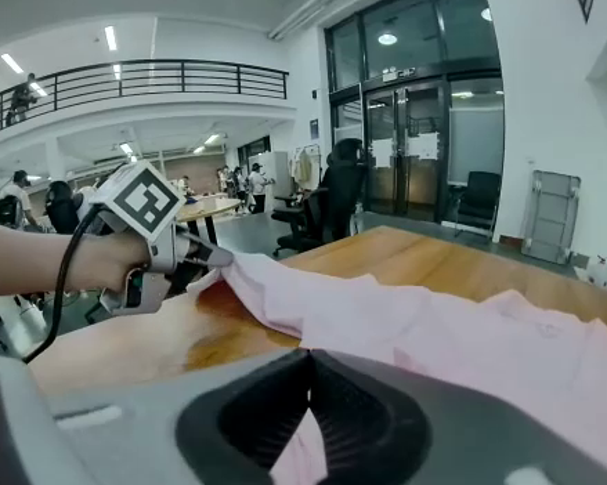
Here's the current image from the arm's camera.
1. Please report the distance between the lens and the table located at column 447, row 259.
Approx. 0.438 m.
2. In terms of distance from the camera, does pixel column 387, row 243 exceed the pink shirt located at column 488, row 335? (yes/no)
Yes.
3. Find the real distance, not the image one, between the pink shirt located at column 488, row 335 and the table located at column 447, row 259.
Approx. 0.267 m.
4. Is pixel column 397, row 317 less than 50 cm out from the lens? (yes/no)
Yes.
